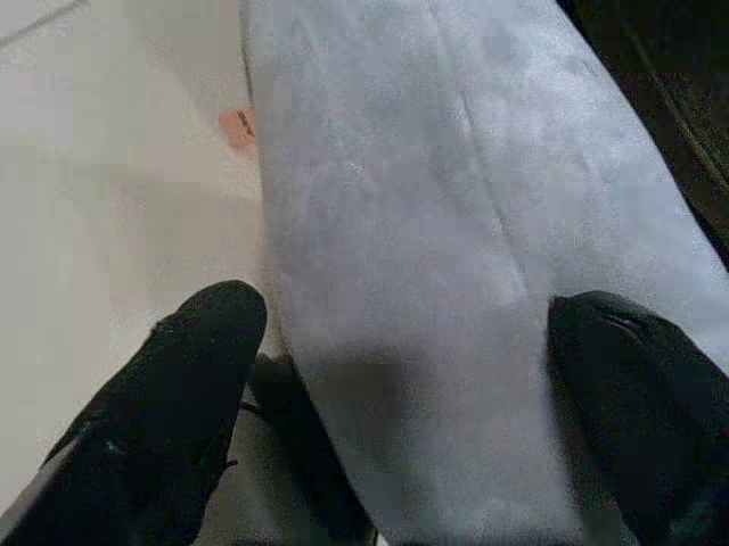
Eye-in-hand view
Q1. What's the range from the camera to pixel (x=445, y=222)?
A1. ~11.5 cm

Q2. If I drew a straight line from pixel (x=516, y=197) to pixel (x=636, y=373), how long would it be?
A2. ~5.2 cm

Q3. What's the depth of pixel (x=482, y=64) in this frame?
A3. ~11.3 cm

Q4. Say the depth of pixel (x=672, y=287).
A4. ~10.4 cm

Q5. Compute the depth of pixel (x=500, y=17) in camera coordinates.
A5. ~11.6 cm

